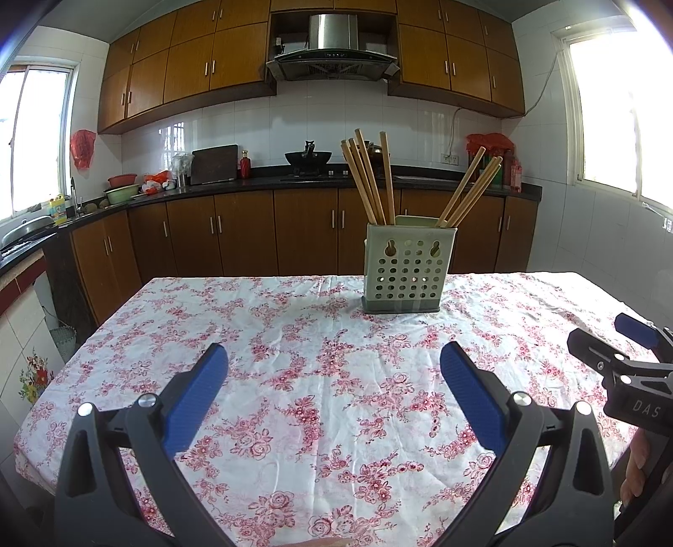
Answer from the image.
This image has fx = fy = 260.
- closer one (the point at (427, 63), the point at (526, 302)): The point at (526, 302)
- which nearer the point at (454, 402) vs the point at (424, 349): The point at (454, 402)
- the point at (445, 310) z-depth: 40.9 cm
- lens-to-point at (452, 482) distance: 14.7 cm
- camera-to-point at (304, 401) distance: 24.3 cm
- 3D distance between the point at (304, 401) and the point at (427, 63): 201.9 cm
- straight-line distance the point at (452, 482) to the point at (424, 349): 18.8 cm
